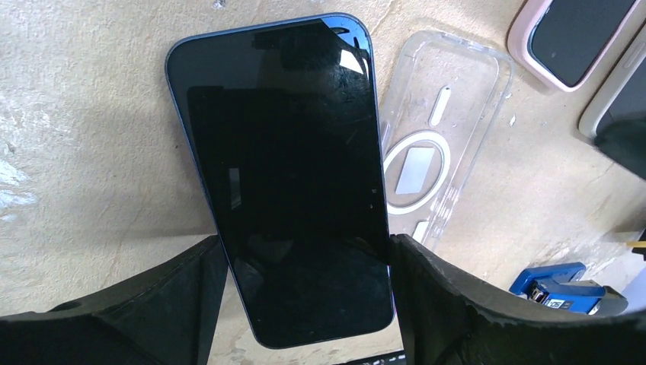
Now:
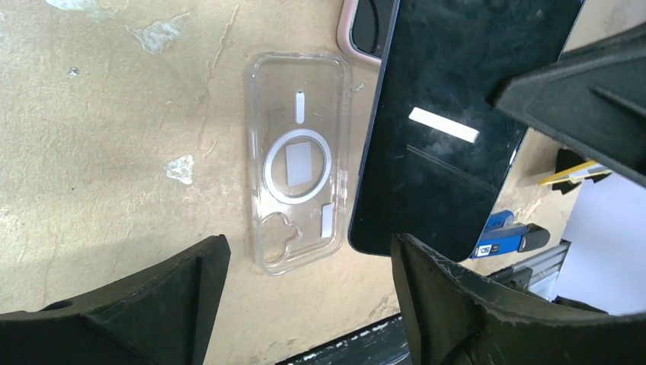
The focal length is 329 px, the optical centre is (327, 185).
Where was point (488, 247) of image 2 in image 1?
[560, 302]
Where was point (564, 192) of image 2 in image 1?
[644, 258]
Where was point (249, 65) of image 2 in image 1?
[408, 43]
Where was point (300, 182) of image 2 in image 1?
[407, 192]
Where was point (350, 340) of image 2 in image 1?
[388, 361]
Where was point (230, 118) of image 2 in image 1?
hidden
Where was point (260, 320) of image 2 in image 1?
hidden
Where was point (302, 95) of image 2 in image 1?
[447, 92]
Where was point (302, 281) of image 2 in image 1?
hidden
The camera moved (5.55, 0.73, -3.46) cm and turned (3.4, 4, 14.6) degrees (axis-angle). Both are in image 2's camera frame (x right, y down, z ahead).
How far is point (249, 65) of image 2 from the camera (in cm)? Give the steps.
Match in image 1: (408, 43)
Lens distortion: small
With the camera's turn undone = (408, 43) rotated by (-3.4, -4, -14.6) degrees = (348, 55)
Parallax in x = 348 - 249 = 99 px
Pixels from centre = 348 - 327 = 21 px
Depth = (focal length * move right - pixels from centre * move ahead) / parallax = (329 * 5.55 - 21 * (-3.46)) / 99 = (1825.95 - (-72.66)) / 99 = 1898.61 / 99 = 19.2 cm
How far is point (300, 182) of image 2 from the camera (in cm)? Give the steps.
Match in image 1: (407, 192)
Lens distortion: small
With the camera's turn undone = (407, 192) rotated by (-3.4, -4, -14.6) degrees = (385, 194)
Parallax in x = 385 - 300 = 85 px
Pixels from centre = 385 - 327 = 58 px
Depth = (focal length * move right - pixels from centre * move ahead) / parallax = (329 * 5.55 - 58 * (-3.46)) / 85 = (1825.95 - (-200.68)) / 85 = 2026.63 / 85 = 23.8 cm
